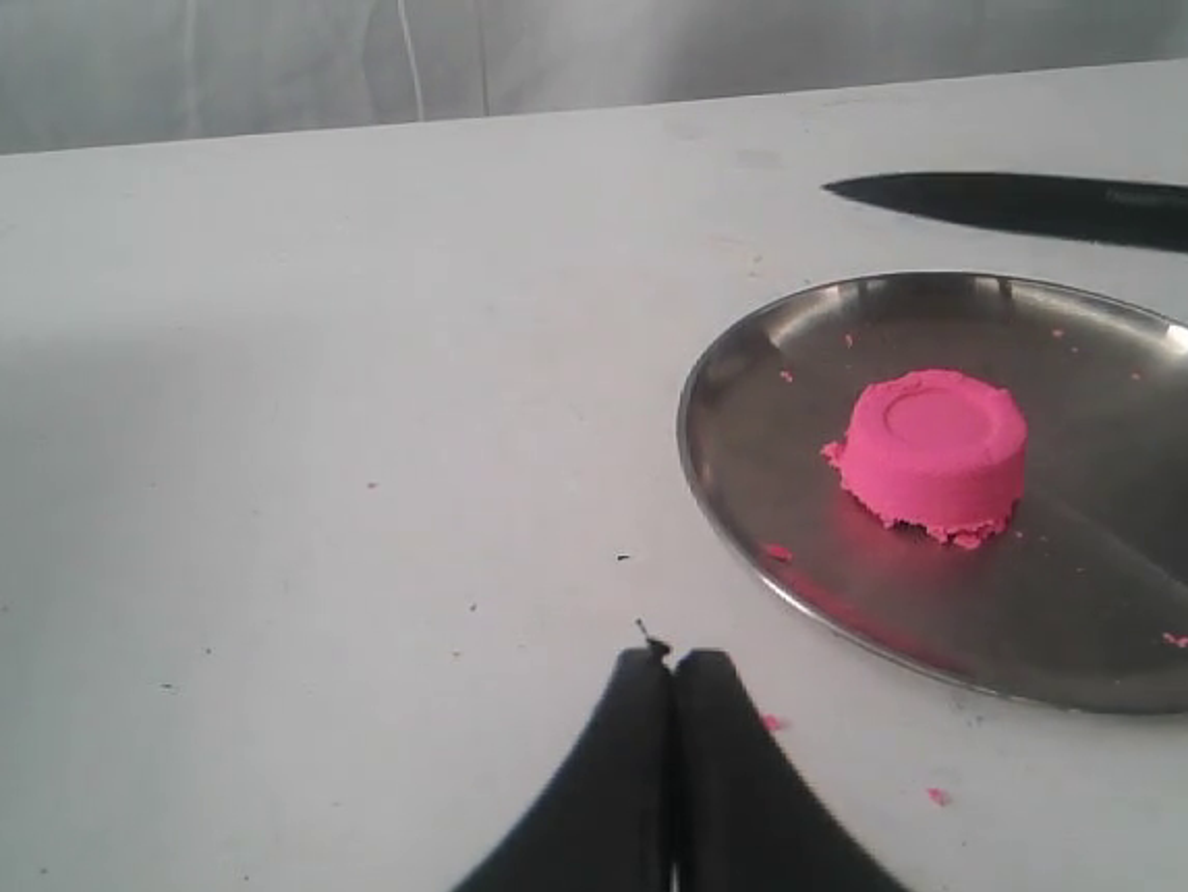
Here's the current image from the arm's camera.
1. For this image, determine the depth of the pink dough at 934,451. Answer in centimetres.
36.3
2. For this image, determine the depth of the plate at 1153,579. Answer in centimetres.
35.3
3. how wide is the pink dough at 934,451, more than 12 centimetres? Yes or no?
no
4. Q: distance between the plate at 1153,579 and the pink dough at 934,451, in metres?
0.085
